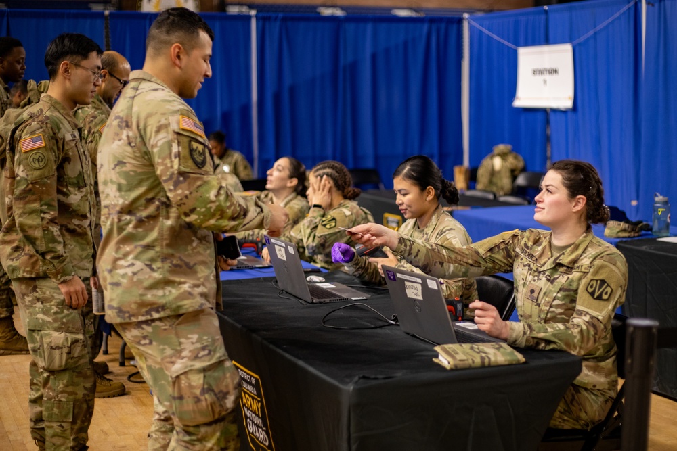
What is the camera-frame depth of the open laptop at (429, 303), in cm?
232.0
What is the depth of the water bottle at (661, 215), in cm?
448.0
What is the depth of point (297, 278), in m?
3.02
